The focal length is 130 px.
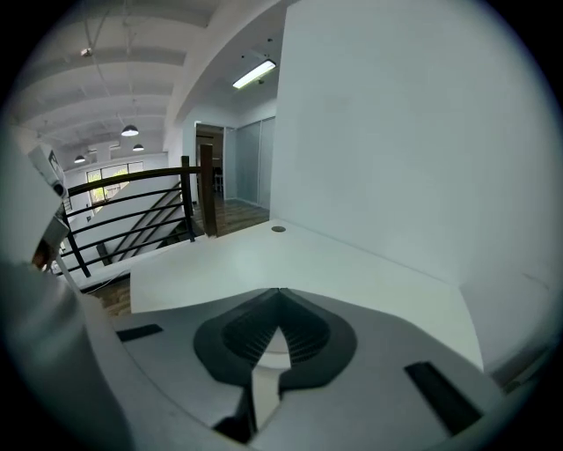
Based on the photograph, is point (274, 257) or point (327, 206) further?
point (327, 206)

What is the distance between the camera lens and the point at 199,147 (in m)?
1.304

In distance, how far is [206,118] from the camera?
9.609ft

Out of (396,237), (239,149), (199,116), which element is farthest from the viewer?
(239,149)

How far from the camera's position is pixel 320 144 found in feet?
1.503

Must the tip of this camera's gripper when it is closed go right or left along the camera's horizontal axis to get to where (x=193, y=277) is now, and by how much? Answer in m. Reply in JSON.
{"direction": "left", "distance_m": 0.207}

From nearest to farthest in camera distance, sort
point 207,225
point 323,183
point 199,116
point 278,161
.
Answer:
point 323,183 → point 278,161 → point 207,225 → point 199,116

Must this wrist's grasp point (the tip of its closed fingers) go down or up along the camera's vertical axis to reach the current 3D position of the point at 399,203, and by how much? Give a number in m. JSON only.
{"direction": "up", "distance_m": 0.117}

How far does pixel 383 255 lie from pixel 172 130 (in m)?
5.119

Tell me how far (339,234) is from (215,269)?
0.452m

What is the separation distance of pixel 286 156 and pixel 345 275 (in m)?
0.543

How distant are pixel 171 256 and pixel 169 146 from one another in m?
6.469

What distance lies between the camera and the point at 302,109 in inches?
18.03

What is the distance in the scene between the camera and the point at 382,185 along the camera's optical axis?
357 millimetres

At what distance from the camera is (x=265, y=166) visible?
3543 millimetres

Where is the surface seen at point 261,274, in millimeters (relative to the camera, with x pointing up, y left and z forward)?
(-128, 47, 323)

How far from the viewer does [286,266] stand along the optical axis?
357 mm

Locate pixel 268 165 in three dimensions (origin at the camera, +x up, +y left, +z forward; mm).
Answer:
(1618, 308, 3444)

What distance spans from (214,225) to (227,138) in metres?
3.573

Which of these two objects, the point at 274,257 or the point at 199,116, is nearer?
the point at 274,257

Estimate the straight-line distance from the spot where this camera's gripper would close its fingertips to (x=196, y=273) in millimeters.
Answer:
288

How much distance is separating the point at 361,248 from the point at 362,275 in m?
0.151

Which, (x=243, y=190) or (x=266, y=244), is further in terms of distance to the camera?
(x=243, y=190)

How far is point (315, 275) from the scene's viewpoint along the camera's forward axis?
13.06 inches

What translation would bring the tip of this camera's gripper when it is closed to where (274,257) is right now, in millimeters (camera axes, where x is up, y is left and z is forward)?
(-47, 11, 283)

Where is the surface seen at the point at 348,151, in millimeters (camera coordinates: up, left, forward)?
(256, -241, 399)

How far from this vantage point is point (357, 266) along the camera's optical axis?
1.194 feet
